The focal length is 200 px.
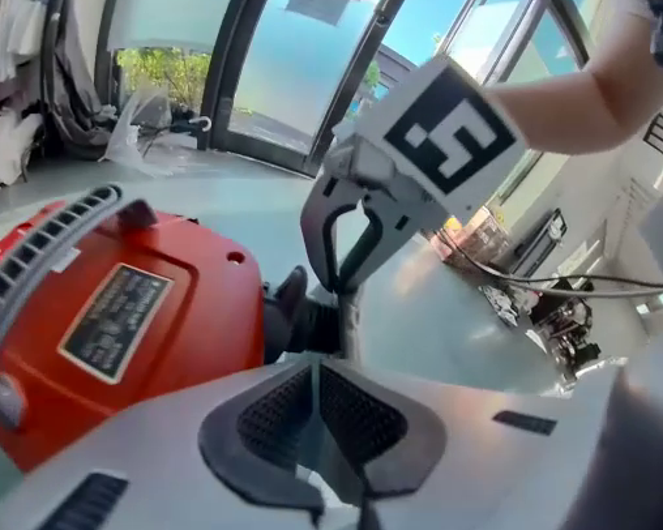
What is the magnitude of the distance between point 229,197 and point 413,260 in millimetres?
1067

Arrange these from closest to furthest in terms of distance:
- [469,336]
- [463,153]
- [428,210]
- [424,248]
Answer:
1. [463,153]
2. [428,210]
3. [469,336]
4. [424,248]

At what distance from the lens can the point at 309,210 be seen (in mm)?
163

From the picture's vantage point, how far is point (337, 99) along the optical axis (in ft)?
3.16

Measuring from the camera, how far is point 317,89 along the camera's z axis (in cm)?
91.8

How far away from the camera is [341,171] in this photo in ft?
0.45

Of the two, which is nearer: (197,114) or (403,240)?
(403,240)

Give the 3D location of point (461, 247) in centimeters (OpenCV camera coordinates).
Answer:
(96.0, -13.3, 133.5)

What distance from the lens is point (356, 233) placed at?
41.82 inches

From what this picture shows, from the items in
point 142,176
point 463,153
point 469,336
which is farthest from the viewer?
point 469,336

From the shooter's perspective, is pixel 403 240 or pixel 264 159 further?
pixel 264 159

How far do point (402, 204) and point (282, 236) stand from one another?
69.2 centimetres

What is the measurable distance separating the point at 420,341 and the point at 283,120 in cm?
138.1

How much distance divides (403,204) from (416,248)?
1275mm

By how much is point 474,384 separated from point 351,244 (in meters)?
0.90

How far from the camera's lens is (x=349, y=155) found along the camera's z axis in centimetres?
12.6

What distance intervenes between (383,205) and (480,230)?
149.0 cm

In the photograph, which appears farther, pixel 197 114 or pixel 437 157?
pixel 197 114

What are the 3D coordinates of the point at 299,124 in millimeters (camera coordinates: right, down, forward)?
(-181, -858, 1051)

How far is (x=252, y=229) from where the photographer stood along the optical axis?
74.4 cm

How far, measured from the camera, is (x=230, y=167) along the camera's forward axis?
38.40 inches

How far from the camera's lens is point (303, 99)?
952 millimetres

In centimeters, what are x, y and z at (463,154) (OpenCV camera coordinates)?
(7.4, -6.1, 9.1)
